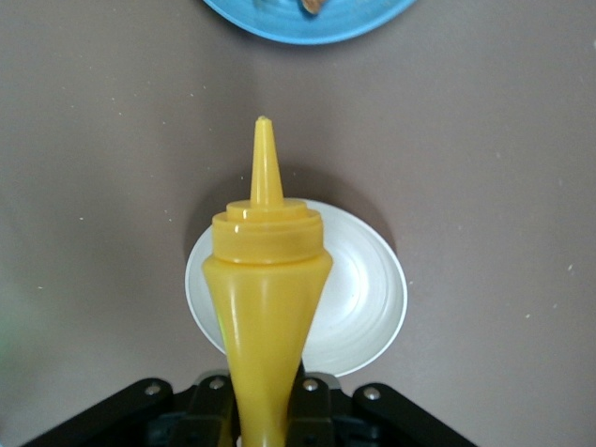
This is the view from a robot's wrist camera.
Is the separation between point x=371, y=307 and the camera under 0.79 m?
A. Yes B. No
A
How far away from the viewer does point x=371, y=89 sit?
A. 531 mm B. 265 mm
B
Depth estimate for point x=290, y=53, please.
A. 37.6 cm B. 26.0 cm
B
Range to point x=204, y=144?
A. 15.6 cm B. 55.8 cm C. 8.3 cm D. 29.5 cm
D
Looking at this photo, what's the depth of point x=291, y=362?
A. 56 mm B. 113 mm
B
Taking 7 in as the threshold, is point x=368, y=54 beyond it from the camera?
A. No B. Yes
B
